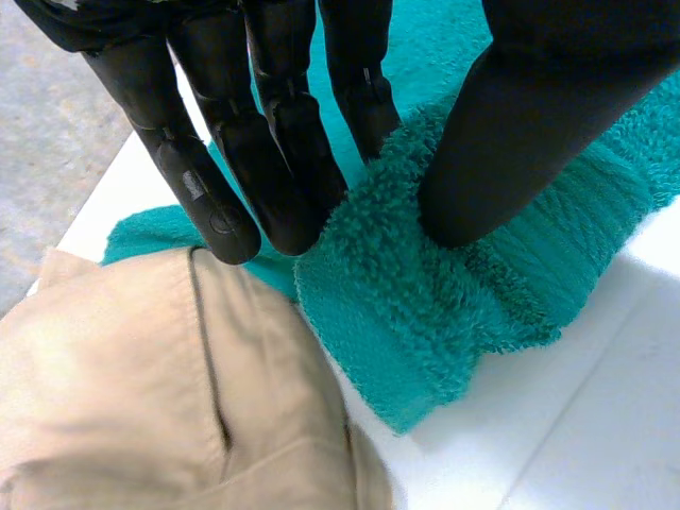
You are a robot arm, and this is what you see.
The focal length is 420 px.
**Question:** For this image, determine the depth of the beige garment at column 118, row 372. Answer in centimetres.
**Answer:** It's about 19.1 centimetres away.

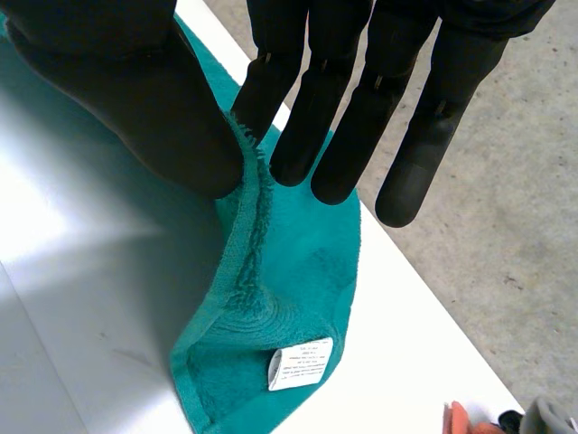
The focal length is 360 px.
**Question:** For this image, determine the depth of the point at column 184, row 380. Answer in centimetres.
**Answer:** It's about 16.5 centimetres away.

